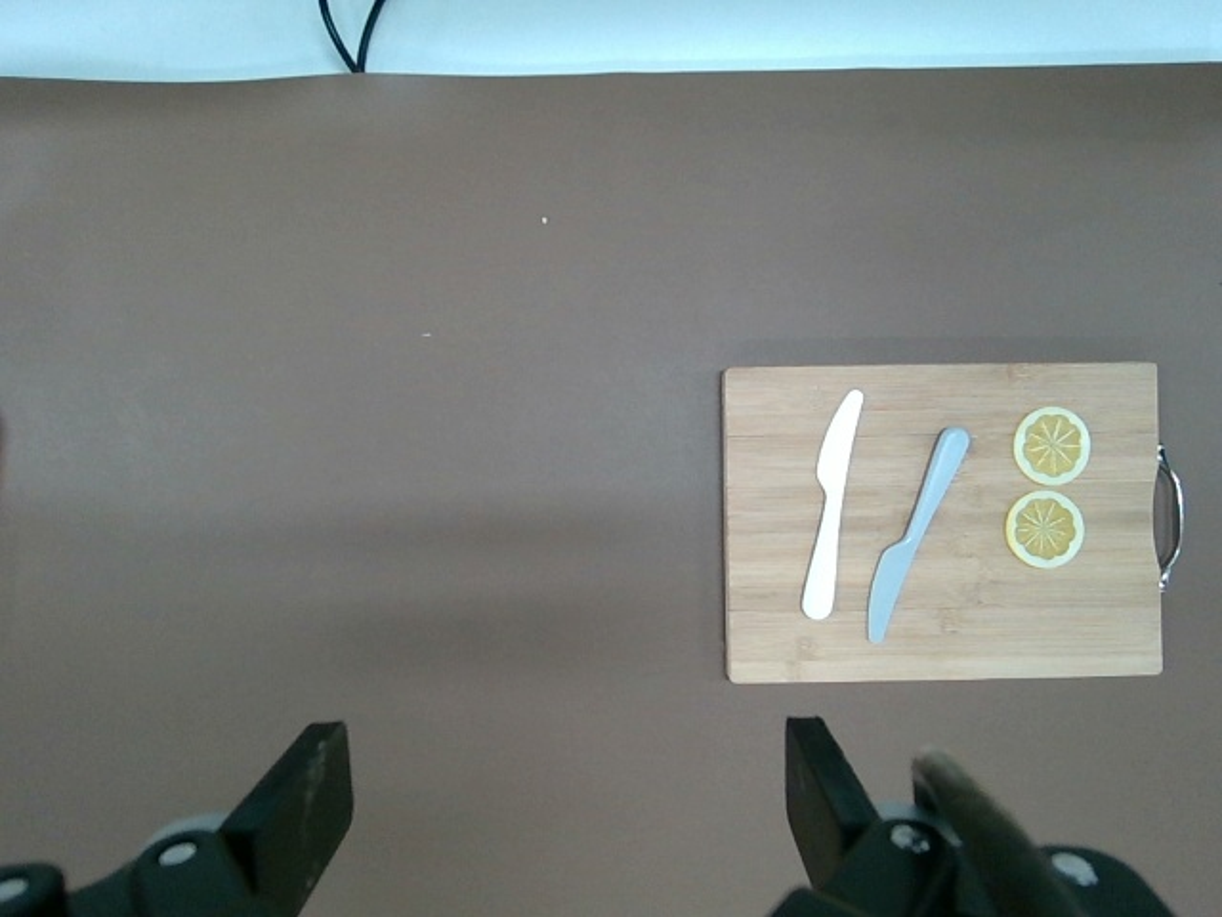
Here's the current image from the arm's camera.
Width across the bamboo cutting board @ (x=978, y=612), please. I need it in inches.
About 13 inches.

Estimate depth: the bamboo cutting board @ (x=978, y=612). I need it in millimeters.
About 555 millimeters.

